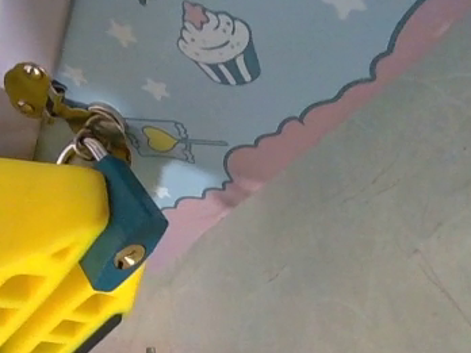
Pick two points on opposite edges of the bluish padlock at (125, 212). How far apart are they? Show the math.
Physical size ≈ 2.9 cm
Endpoints: (121, 283), (128, 165)
Size in the image = √((128 - 121)² + (283 - 165)²) = 118 px
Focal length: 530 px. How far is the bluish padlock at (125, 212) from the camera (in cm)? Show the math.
Distance from the camera = focal length × physical size / size in the image = 530 × 2.9 / 118 = 13.0 cm
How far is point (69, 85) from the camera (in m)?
0.130
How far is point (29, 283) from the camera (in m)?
0.129
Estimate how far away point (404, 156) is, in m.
0.162
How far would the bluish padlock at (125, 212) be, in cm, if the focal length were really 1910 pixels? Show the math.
Distance from the camera = focal length × physical size / size in the image = 1910 × 2.9 / 118 = 46.9 cm
